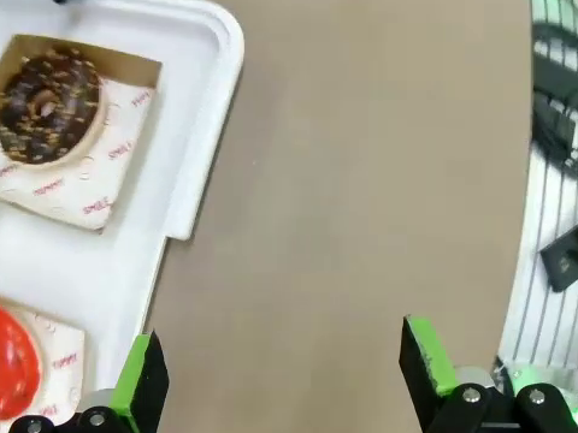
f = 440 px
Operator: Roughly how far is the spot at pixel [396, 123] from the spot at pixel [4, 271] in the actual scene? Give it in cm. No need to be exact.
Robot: 33 cm
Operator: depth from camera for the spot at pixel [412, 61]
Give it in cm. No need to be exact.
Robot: 34 cm
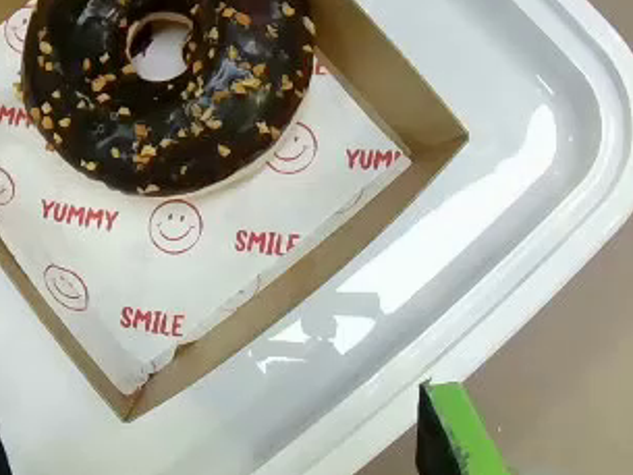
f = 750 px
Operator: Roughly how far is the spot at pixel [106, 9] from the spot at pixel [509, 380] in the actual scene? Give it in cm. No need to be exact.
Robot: 18 cm
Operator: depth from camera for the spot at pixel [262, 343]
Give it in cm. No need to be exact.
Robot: 24 cm
